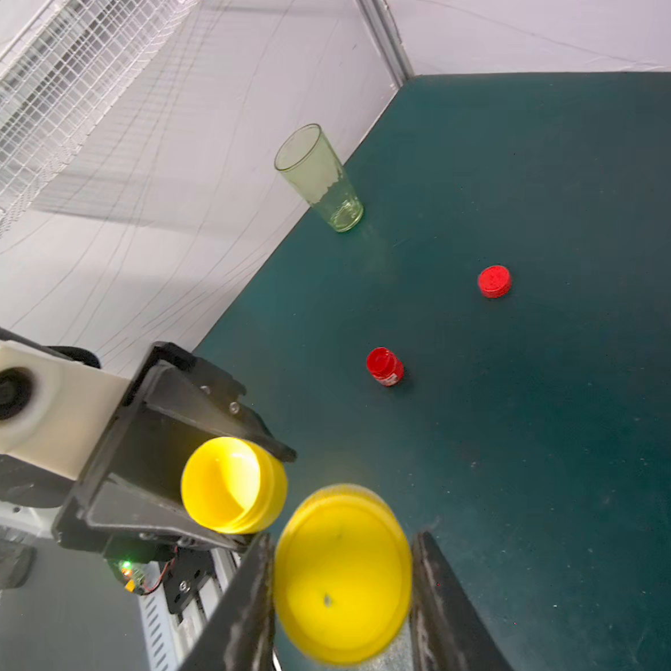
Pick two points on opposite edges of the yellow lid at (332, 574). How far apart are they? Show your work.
True size ≈ 3.0 cm
Edges: (274, 574), (411, 574)
Size in pixels = 411 - 274 = 137 px
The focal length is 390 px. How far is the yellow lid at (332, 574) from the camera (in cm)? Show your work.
Depth = focal length × true size / size in pixels = 390 × 3.0 / 137 = 8.5 cm
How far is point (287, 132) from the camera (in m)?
0.660
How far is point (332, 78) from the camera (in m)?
0.661
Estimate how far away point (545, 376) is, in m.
0.362
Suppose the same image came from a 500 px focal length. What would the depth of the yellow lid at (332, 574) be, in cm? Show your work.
Depth = focal length × true size / size in pixels = 500 × 3.0 / 137 = 10.9 cm
